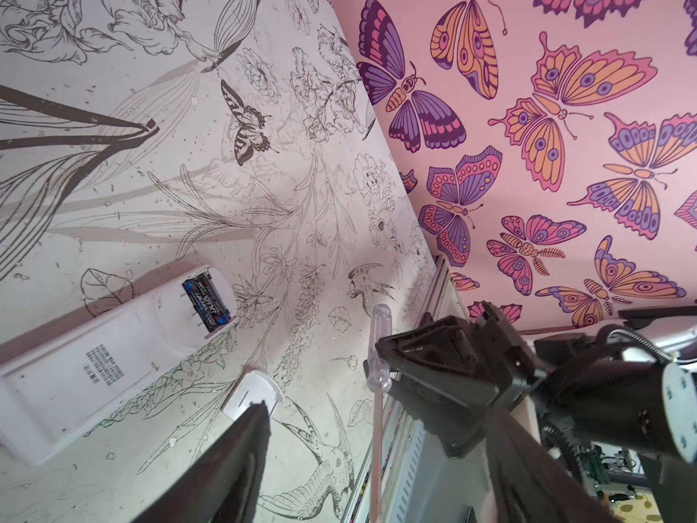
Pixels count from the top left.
**whats the distance to the white remote control at (88, 366) from the gripper fingers
No need to be exact.**
20 cm

